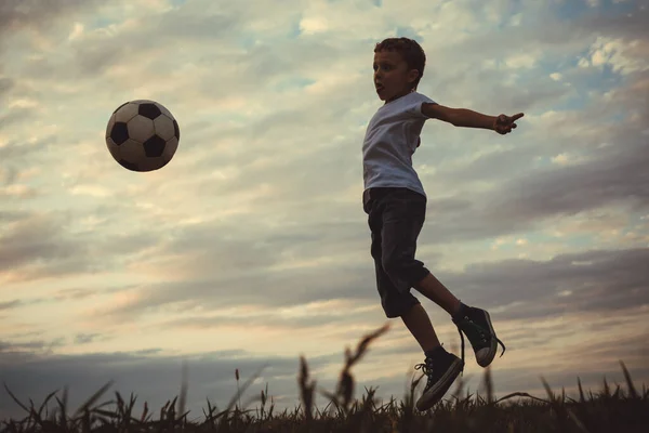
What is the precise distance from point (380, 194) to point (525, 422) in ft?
8.56

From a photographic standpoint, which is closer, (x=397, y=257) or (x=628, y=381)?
(x=628, y=381)

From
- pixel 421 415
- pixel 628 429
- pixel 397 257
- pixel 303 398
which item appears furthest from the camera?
pixel 397 257

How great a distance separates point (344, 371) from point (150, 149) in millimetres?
7254

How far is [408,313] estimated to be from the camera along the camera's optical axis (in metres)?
5.98

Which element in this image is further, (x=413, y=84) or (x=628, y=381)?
(x=413, y=84)

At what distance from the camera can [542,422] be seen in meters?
2.71

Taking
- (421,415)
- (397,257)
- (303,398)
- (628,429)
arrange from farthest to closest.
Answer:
1. (397,257)
2. (421,415)
3. (628,429)
4. (303,398)

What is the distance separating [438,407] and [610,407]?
233 cm

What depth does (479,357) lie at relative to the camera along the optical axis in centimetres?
575

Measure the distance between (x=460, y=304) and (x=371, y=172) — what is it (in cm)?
147

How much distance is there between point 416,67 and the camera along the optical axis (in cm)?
653

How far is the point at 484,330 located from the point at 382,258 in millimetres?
1094

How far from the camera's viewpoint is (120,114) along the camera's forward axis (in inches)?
316

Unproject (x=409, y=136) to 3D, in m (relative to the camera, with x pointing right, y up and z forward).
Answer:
(0.81, 0.76, 6.26)

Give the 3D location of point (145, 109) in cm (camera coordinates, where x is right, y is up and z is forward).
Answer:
(-221, 132, 807)

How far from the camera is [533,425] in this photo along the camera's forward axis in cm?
374

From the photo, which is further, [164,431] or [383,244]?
[383,244]

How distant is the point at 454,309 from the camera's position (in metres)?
5.75

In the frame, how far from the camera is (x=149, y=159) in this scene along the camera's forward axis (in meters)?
7.93

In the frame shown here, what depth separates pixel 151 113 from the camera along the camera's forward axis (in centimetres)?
805

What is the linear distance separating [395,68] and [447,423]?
4859mm

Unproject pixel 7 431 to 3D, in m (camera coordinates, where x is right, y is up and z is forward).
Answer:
(-1.37, -0.93, 2.82)
